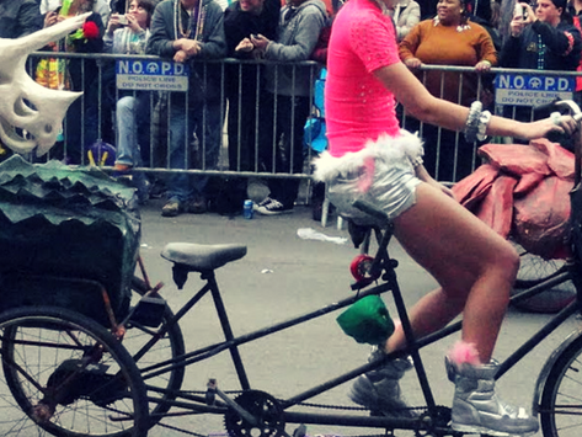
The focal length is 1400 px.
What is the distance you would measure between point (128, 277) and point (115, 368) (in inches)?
12.7

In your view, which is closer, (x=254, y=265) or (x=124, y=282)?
(x=124, y=282)

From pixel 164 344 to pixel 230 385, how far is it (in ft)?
1.98

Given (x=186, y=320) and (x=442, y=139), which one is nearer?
(x=186, y=320)

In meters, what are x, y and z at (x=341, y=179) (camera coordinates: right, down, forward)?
(0.17, -0.13, 4.71)

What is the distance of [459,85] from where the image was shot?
34.6ft

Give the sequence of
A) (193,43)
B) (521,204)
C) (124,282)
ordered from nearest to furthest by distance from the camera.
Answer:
(124,282)
(521,204)
(193,43)

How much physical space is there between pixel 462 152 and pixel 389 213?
6.54m

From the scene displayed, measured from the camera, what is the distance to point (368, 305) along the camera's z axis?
4690 mm

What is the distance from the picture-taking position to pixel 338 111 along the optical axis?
4789mm

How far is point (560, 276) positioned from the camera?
4919 mm

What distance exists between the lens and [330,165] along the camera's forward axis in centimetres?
474

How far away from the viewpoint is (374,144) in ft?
15.4

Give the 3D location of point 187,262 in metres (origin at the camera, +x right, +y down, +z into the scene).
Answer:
(-0.34, 0.15, 4.66)

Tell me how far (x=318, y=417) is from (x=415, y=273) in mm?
4122

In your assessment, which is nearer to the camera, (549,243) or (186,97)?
(549,243)

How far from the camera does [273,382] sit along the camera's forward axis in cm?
638

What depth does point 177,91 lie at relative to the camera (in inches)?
443

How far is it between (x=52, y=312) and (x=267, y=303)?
3575mm

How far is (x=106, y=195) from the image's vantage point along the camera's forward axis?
4766 millimetres

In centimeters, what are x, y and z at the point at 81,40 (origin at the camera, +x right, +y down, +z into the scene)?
(-173, -148, 1156)

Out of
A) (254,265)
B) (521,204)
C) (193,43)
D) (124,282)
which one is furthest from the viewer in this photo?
(193,43)

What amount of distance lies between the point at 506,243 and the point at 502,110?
6.10 meters
